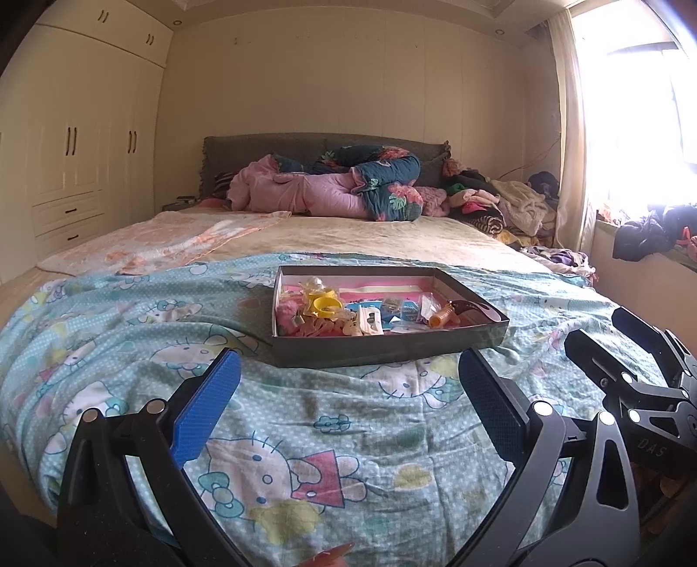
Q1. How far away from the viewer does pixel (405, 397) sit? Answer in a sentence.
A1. Relative to the camera, pixel (405, 397) sits at a depth of 23.2 centimetres.

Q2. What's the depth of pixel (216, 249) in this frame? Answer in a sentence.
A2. The depth of pixel (216, 249) is 66.8 centimetres.

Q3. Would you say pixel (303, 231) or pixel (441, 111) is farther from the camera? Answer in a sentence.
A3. Comparing pixel (303, 231) with pixel (441, 111), the object at greater depth is pixel (441, 111).

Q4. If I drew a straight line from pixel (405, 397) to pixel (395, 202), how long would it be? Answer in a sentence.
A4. A string stretched from pixel (405, 397) to pixel (395, 202) would measure 122.4 centimetres.

